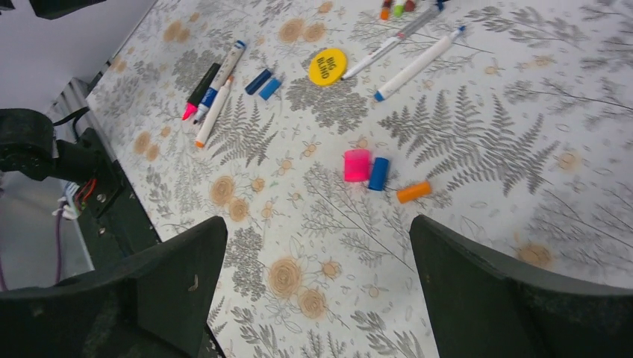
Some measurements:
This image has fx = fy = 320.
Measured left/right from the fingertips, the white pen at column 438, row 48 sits 12.0 cm right.
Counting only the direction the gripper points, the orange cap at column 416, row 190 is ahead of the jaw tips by 10.2 cm.
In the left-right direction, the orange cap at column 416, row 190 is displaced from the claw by 8.9 cm right.
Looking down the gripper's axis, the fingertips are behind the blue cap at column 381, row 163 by 13.4 cm.
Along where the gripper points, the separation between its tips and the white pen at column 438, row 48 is 22.9 cm.
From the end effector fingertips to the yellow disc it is 28.8 cm.
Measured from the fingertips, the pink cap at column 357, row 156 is 18.6 cm away.
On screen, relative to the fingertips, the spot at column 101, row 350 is lower.
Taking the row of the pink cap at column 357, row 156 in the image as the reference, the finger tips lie below it.
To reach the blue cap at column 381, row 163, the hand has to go right.
